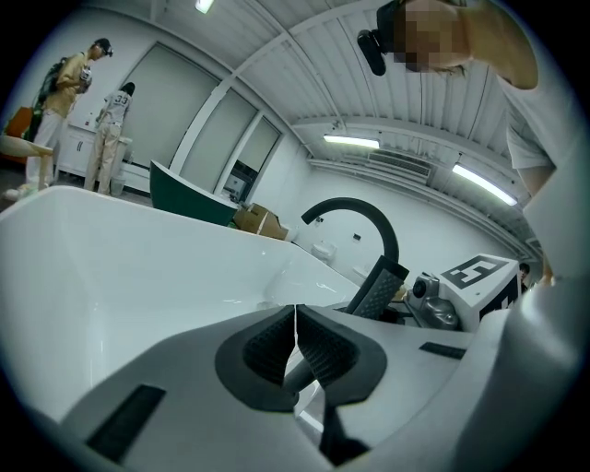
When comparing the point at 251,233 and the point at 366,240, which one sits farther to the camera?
the point at 366,240

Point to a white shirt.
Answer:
[114, 103]

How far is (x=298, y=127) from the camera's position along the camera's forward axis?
277.0 cm

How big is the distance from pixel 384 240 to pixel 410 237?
10.838 feet

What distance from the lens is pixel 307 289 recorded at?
1023 millimetres

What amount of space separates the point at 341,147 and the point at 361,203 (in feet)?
12.30

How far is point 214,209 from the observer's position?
61.58 inches

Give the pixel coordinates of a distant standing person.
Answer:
(111, 138)

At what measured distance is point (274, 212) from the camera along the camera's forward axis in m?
4.03

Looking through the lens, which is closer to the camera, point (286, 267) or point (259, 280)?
point (259, 280)

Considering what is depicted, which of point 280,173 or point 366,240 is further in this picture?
point 280,173

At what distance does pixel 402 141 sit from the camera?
1.81 meters

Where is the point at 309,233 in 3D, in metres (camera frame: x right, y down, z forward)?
(0.418, -0.097, 3.972)

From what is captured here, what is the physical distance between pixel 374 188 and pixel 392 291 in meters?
3.70

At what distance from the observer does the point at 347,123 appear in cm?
199.8

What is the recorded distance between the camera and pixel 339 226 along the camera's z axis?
11.449ft

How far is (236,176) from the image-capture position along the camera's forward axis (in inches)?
119.08

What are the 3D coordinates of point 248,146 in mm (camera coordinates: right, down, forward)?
(-1075, -2118, 2806)

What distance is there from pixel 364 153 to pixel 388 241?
141.71 inches
